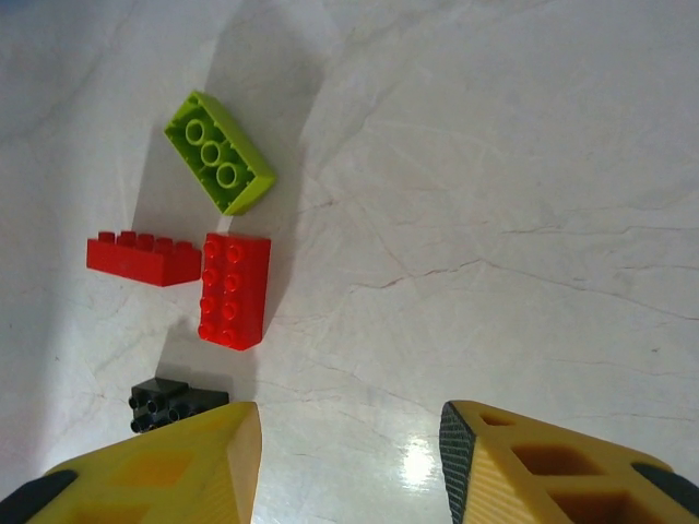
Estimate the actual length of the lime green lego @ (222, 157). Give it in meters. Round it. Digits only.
0.07
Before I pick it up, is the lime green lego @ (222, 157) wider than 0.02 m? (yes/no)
Yes
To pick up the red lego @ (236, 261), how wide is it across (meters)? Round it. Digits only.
0.04
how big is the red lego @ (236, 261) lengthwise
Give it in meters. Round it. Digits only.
0.06
